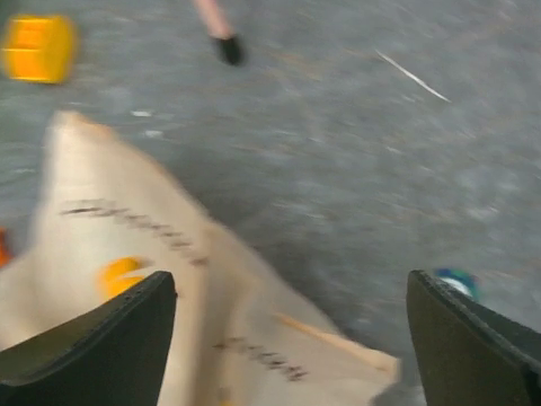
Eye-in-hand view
Which direction, right or left, would a camera pan that heads toward the yellow block @ [40, 42]? -> Left.
If the camera had to face away from the yellow block @ [40, 42], which way would it rotate, right or left? -> Right.
